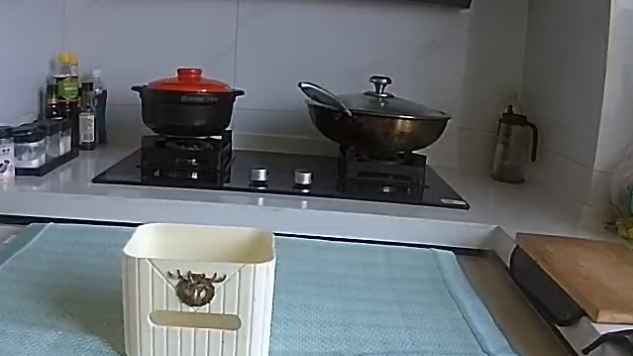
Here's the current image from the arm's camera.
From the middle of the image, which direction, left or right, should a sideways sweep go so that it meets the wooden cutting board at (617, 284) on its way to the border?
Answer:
right
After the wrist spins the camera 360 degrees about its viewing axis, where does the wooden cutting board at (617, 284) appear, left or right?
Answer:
right
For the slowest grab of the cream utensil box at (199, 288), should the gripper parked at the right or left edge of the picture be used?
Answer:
right
